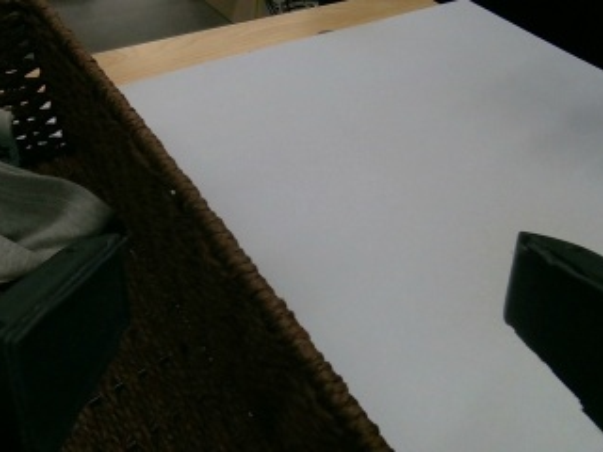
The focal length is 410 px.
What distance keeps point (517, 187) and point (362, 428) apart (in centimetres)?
32.6

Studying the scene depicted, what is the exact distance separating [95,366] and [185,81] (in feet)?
1.157

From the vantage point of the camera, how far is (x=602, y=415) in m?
0.073

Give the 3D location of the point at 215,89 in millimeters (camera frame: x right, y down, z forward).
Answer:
(-81, -129, 379)

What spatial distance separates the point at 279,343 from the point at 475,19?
63.6 centimetres

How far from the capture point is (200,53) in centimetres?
45.0

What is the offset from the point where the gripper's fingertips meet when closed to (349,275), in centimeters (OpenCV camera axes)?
(2.8, 2.6, 15.6)

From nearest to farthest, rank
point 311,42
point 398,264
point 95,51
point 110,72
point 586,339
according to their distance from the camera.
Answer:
point 586,339, point 398,264, point 110,72, point 311,42, point 95,51

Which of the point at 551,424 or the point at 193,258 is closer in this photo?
the point at 193,258

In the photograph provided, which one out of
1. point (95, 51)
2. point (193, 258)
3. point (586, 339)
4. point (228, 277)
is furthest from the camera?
point (95, 51)

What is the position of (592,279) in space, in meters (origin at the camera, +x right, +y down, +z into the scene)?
(0.050, 0.009, 0.073)

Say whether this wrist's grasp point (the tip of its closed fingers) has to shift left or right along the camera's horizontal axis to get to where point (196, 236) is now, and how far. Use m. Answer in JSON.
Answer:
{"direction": "left", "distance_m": 0.037}

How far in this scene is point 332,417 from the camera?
9.9cm

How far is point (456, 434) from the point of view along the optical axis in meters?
0.217

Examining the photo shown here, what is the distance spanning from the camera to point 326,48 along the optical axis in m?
0.467

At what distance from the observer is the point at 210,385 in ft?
0.668

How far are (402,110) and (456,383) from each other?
0.878 feet

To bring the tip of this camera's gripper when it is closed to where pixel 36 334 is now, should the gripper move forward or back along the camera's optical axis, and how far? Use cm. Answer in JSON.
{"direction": "back", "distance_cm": 5.6}

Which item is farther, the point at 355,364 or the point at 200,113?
the point at 200,113

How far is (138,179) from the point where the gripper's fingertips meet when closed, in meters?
0.091

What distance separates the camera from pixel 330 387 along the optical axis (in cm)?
9.9

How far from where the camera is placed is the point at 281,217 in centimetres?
29.1

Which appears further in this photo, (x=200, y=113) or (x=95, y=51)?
(x=95, y=51)

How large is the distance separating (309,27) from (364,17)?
0.095 m

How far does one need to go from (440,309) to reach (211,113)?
0.795 feet

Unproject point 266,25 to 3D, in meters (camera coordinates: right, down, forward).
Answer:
(-0.046, -0.259, 0.521)

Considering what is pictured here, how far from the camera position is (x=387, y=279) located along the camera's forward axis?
27.3 centimetres
